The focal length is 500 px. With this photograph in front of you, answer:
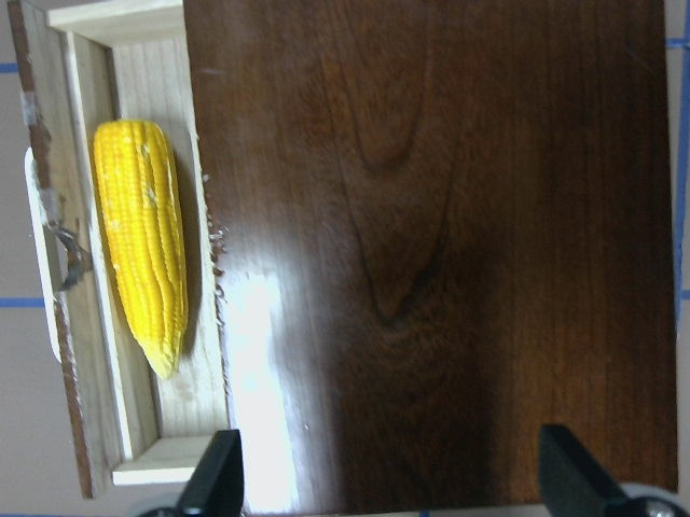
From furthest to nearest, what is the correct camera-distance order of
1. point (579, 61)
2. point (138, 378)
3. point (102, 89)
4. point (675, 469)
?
point (138, 378)
point (102, 89)
point (675, 469)
point (579, 61)

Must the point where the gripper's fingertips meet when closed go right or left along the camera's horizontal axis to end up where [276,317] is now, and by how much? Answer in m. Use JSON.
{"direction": "left", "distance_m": 0.054}

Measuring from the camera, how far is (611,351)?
11.54 inches

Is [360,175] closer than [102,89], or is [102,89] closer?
[360,175]

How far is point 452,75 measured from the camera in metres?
0.28

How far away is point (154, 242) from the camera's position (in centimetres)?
34.1

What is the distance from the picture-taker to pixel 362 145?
0.930 ft

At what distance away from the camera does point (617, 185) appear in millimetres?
284

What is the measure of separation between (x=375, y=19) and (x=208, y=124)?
0.11 m

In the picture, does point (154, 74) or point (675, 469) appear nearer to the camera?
point (675, 469)

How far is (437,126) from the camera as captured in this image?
0.924ft

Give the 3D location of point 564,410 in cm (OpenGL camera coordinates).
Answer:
(12.8, -8.9, -29.7)

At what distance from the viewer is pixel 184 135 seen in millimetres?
378

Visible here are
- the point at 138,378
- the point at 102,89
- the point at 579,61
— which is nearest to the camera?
the point at 579,61

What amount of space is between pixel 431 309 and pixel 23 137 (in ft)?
1.53

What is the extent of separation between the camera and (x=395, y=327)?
294 millimetres

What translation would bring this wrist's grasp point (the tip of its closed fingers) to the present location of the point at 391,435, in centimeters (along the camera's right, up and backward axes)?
(1.4, -4.8, -14.0)

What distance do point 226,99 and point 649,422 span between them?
0.31m

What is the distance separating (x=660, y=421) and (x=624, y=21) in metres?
0.23

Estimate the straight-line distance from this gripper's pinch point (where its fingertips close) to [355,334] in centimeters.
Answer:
13.5

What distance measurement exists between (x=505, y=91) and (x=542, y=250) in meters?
0.09

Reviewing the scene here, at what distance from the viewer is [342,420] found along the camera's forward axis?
0.30 m

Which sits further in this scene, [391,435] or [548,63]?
[391,435]

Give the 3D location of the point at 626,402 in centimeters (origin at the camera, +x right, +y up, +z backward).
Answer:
(16.5, -8.4, -29.6)

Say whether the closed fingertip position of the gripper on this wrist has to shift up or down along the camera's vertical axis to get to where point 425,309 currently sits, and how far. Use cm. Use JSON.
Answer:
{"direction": "up", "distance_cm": 2.9}

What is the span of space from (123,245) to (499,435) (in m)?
0.27

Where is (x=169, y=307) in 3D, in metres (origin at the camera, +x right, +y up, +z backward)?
(-0.127, -0.034, -0.356)
